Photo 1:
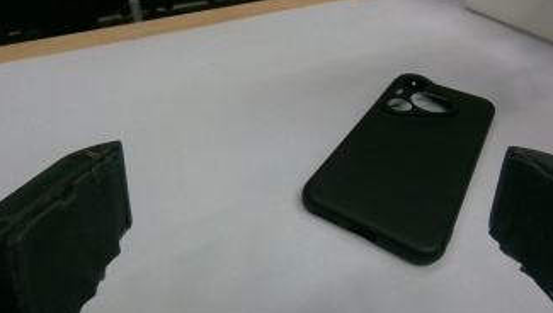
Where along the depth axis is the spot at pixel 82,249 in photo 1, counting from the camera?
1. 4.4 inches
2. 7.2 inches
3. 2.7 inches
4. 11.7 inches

3.

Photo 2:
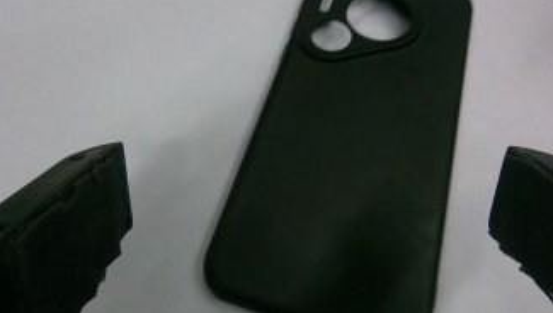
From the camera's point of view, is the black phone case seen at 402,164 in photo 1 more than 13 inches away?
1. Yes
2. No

2.

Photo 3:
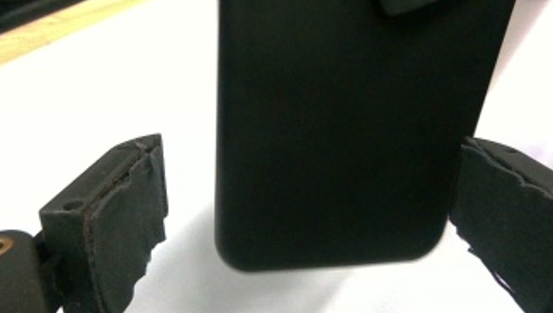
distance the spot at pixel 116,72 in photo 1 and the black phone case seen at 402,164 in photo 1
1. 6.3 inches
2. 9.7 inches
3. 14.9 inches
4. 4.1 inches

2.

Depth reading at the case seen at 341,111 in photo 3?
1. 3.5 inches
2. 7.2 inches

1.

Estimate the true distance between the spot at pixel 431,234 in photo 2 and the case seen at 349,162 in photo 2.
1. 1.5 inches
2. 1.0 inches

1.

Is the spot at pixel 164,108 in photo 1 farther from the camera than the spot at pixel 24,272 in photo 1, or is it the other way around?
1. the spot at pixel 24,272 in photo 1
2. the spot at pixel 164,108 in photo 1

2.

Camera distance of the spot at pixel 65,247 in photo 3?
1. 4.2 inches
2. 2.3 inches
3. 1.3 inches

2.

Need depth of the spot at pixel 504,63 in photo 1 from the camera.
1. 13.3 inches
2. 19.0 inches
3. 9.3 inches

1.

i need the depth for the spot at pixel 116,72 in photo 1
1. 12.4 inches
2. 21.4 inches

1.

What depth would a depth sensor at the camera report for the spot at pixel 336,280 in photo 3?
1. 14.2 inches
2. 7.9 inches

2.

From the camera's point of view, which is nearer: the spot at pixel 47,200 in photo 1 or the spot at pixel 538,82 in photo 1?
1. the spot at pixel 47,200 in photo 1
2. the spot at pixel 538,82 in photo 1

1.

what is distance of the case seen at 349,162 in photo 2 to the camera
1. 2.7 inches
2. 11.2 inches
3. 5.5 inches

3.

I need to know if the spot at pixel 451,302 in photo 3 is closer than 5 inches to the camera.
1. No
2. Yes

1.

